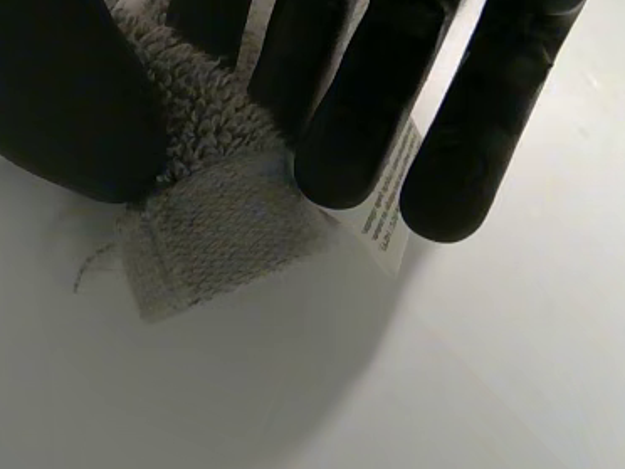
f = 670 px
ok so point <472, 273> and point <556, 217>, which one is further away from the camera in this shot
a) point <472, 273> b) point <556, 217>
b
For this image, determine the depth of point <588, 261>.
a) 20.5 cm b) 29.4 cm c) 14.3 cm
a
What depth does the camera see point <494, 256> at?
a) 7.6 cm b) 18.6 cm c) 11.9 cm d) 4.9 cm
b
